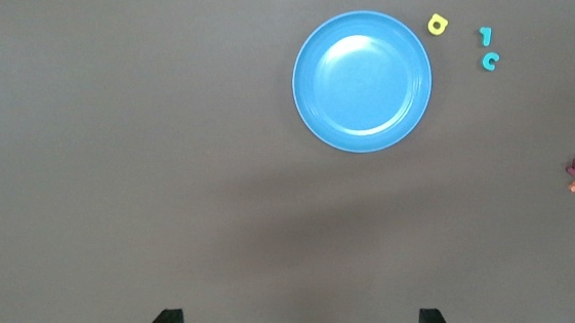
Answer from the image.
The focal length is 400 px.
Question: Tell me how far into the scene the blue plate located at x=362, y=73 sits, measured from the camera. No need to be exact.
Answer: The camera is 58 cm from the blue plate located at x=362, y=73.

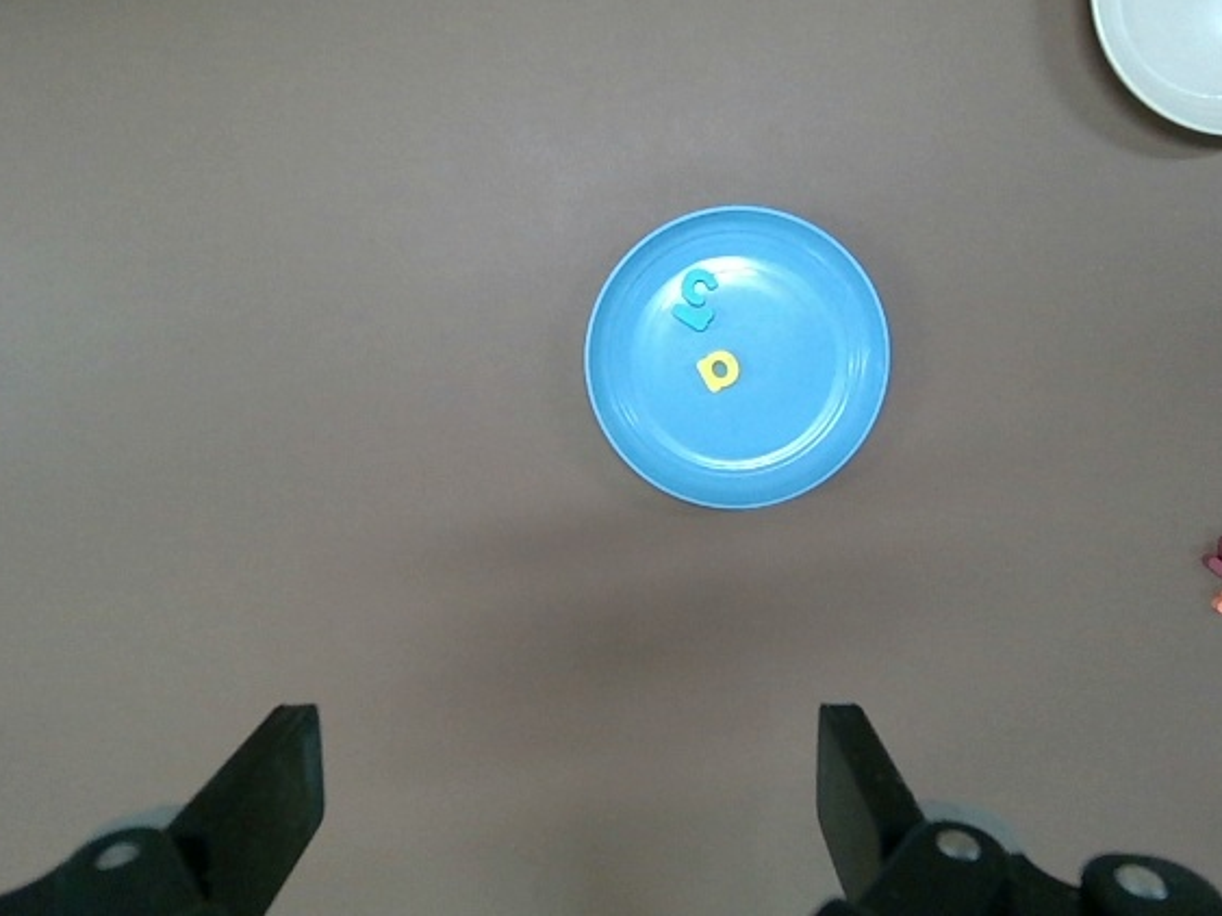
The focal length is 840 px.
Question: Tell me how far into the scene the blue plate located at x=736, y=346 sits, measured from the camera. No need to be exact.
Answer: The camera is 56 cm from the blue plate located at x=736, y=346.

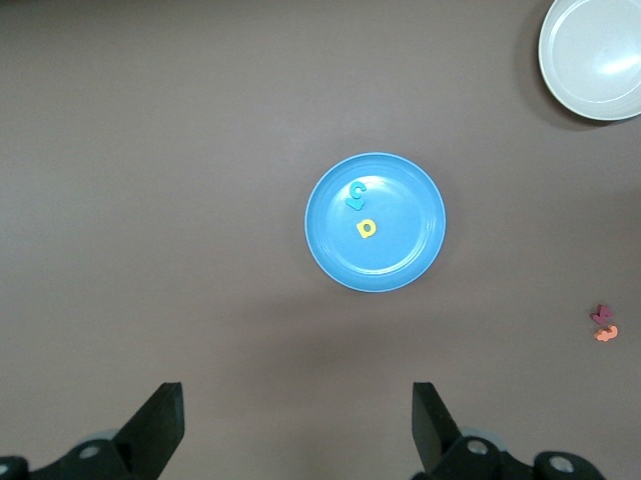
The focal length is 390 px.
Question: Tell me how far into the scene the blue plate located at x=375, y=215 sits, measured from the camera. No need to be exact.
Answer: The camera is 56 cm from the blue plate located at x=375, y=215.

